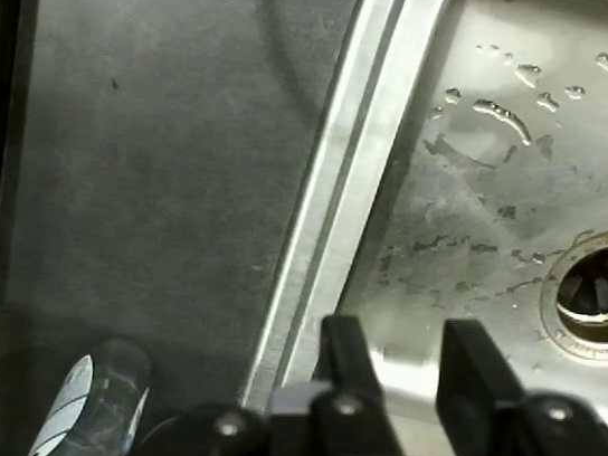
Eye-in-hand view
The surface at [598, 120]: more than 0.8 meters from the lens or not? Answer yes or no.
no
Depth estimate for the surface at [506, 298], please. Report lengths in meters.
0.668
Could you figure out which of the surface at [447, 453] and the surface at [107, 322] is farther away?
surface at [447, 453]
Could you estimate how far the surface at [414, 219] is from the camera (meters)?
0.640
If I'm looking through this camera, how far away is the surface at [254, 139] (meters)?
0.486
